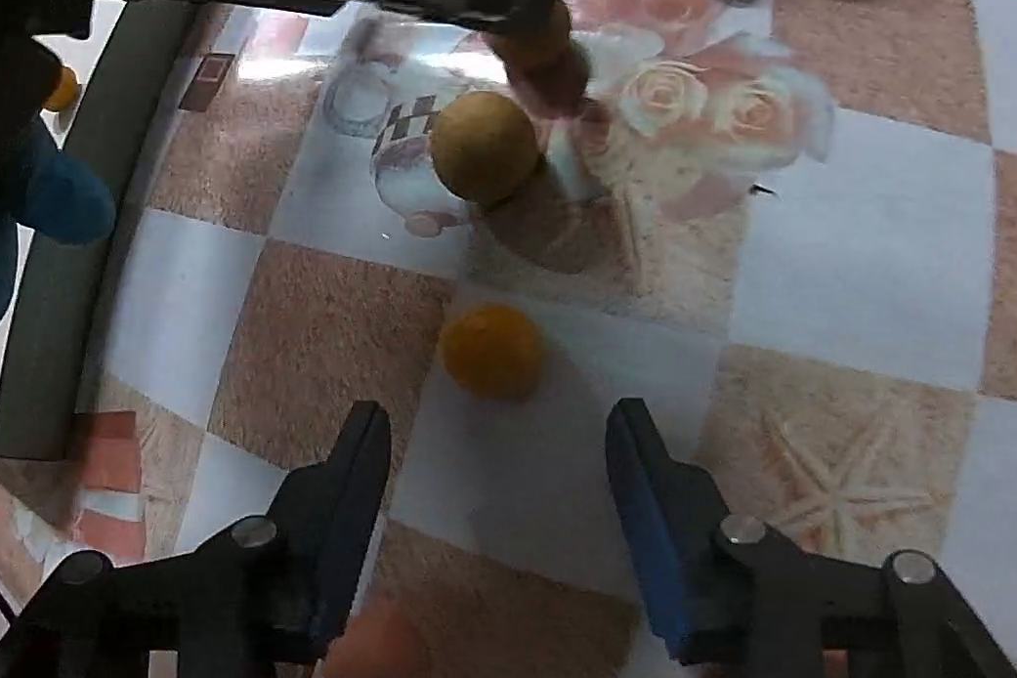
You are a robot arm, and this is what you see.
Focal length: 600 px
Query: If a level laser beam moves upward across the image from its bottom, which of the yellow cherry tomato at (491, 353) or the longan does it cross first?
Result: The yellow cherry tomato
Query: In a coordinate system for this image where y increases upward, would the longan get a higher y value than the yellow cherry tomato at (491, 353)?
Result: Yes
